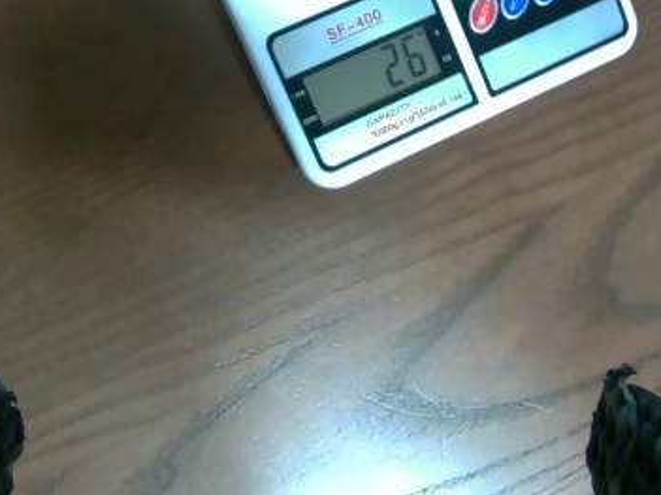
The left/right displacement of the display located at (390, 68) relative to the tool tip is 0.03 metres to the right.
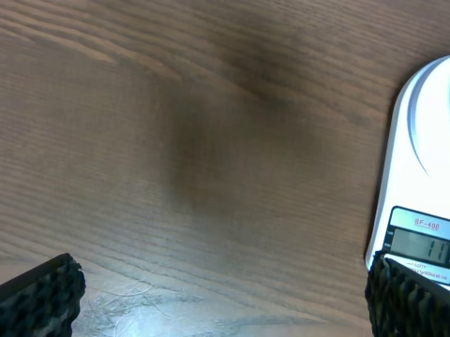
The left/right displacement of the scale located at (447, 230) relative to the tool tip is 0.19 metres to the right.
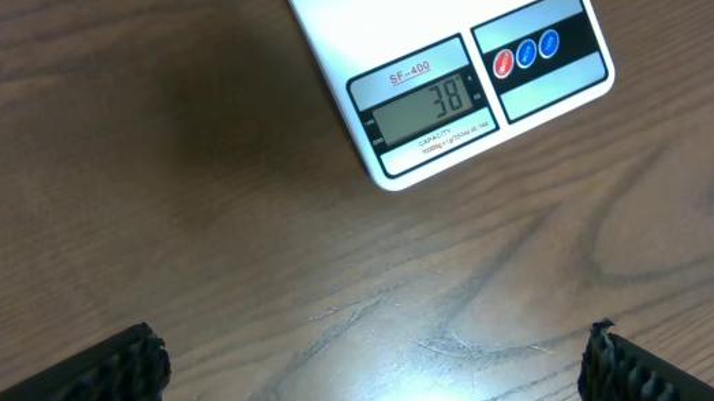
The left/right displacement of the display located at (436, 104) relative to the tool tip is 0.03 metres to the right.
